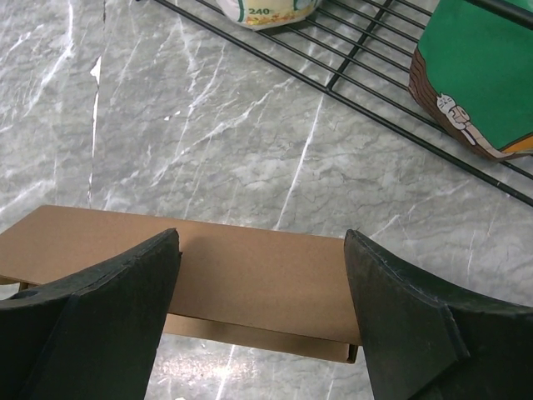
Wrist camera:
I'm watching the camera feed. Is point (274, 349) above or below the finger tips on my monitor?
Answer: below
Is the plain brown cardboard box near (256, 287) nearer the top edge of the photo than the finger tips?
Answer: no
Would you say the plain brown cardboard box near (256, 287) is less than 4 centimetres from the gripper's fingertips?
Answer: yes
